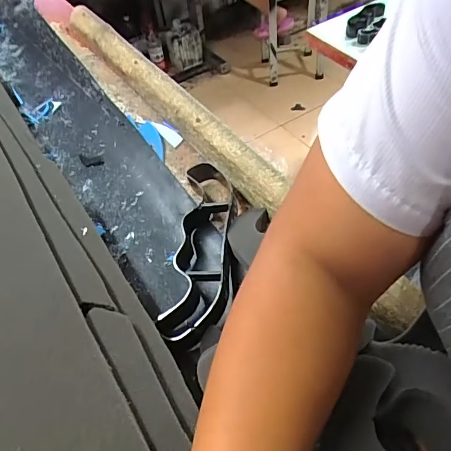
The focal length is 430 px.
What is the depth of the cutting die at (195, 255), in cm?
47.5
